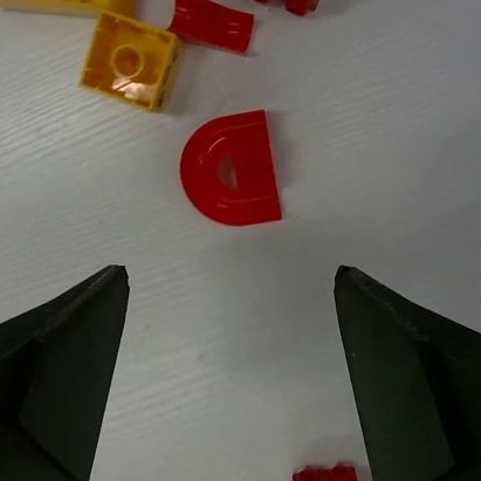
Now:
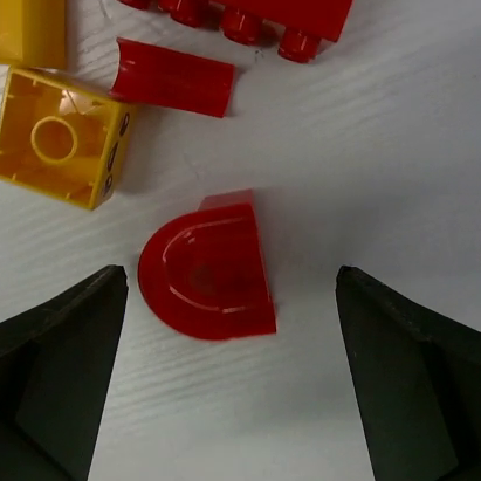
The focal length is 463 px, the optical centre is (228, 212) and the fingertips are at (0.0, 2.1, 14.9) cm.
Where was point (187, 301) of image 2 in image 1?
[216, 192]
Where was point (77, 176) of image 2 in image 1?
[141, 91]
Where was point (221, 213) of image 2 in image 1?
[243, 119]
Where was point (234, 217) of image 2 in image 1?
[252, 122]
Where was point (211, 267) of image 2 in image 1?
[234, 163]
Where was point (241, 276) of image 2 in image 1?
[257, 171]
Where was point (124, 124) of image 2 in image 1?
[176, 54]
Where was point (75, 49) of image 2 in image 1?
[141, 12]
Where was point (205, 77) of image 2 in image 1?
[233, 22]
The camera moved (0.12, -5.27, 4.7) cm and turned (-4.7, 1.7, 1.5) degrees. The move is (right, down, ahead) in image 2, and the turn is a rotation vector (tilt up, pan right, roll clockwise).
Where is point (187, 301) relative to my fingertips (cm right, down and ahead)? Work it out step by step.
Same point in image 1: (216, 192)
Lens distortion: small
Without the rotation = (216, 192) rotated by (4.7, -1.7, -1.5) degrees = (201, 154)
Parallax in y = 154 - 301 = -147 px
Pixels from centre = 154 - 212 = -58 px
Depth = (focal length * move down - pixels from centre * move ahead) / parallax = (463 * (-5.27) - (-58) * 4.7) / (-147) = (-2440.01 - (-272.6)) / (-147) = -2167.41 / (-147) = 14.7 cm
Right of the camera = (x - centre x) * depth / focal length = (187 - 228) * 14.7 / 463 = -1.3 cm
Down from the camera = (y - centre y) * depth / focal length = (301 - 212) * 14.7 / 463 = 2.8 cm
From the fingertips = (right, down, depth) - fingertips = (-1.3, 2.8, 14.7) - (0.0, 2.1, 14.9) = (-1.3, 0.7, -0.2) cm
Would the fingertips close on that exact spot? yes
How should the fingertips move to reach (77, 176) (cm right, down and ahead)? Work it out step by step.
Same point in image 1: (141, 91)
Lens distortion: small
Without the rotation = (141, 91) rotated by (4.7, -1.7, -1.5) degrees = (121, 51)
Parallax in y = 51 - 176 = -125 px
Pixels from centre = 51 - 212 = -161 px
Depth = (focal length * move down - pixels from centre * move ahead) / parallax = (463 * (-5.27) - (-161) * 4.7) / (-125) = (-2440.01 - (-756.7)) / (-125) = -1683.31 / (-125) = 13.5 cm
Right of the camera = (x - centre x) * depth / focal length = (77 - 228) * 13.5 / 463 = -4.4 cm
Down from the camera = (y - centre y) * depth / focal length = (176 - 212) * 13.5 / 463 = -1.0 cm
From the fingertips = (right, down, depth) - fingertips = (-4.4, -1.0, 13.5) - (0.0, 2.1, 14.9) = (-4.4, -3.1, -1.4) cm
Would the fingertips close on that exact spot? no
